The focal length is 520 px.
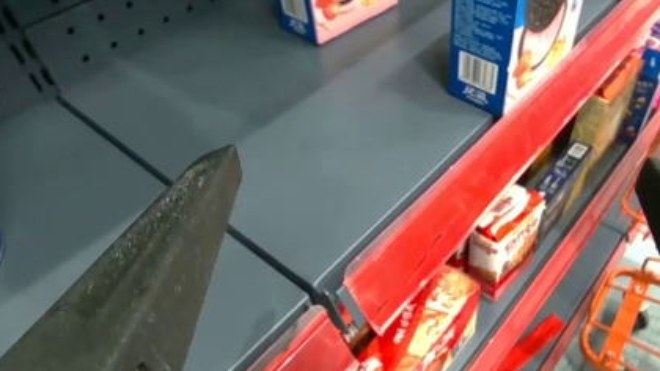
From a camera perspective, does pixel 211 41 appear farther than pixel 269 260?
Yes

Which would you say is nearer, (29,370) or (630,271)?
(29,370)

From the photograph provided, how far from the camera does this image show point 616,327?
103.6 centimetres

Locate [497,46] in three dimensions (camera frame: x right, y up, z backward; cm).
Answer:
(10.7, 8.9, -32.1)

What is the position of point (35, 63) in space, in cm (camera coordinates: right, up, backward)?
(-21.0, 8.7, -40.1)

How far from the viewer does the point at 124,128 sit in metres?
0.382

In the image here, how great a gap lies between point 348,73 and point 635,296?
3.287 ft

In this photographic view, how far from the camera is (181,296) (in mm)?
98

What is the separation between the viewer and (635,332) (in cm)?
108.0

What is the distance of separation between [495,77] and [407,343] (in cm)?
32.0

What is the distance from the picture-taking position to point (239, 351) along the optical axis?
0.250 meters

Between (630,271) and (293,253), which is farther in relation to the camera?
(630,271)

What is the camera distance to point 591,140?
0.739 meters

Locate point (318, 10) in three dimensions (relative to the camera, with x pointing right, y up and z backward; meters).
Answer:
(-0.008, 0.138, -0.413)

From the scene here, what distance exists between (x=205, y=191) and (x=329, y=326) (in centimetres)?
18.2

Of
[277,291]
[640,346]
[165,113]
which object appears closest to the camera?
[277,291]

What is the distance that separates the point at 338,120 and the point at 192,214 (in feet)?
0.875

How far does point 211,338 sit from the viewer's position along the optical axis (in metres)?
0.257

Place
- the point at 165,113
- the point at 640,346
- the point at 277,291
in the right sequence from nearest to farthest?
the point at 277,291 → the point at 165,113 → the point at 640,346

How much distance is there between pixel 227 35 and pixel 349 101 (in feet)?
0.447

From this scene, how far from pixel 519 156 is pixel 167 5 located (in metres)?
0.309

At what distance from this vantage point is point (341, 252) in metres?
0.287

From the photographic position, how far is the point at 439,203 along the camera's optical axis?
12.78 inches
